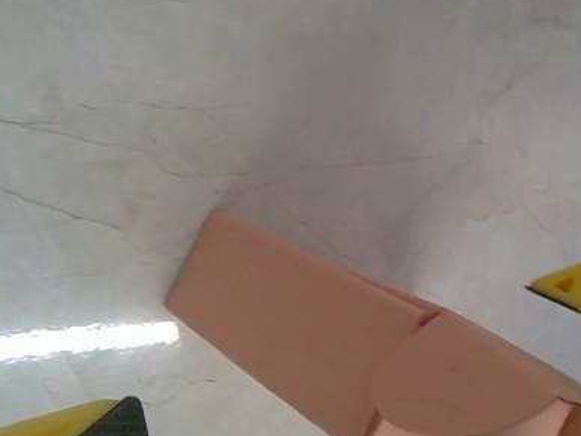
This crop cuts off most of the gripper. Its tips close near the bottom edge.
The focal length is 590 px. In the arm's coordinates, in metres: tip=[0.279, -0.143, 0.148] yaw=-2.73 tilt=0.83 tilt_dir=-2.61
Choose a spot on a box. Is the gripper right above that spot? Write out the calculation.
Box: at (327, 342)
Going straight down, the gripper lands at: (44, 220)
Error right in the image ≈ 0.046 m
Error up in the image ≈ -0.032 m
Image right, in the arm's axes = (cos(yaw), sin(yaw)) = (cos(-2.73), sin(-2.73)) = (-0.916, -0.400)
Image up, in the arm's axes = (-sin(yaw), cos(yaw)) = (0.400, -0.916)
Move = error right × image right + error up × image up = 0.046 × (-0.916, -0.400) + (-0.032) × (0.400, -0.916) = (-0.055, 0.011) m
Goal = tip + move = (0.279, -0.143) + (-0.055, 0.011) = (0.224, -0.132) m
Distance to move = √((-0.055)² + 0.011²) = 0.056 m
Lined up (within 0.02 m)? 0.056 ≥ 0.02, so no
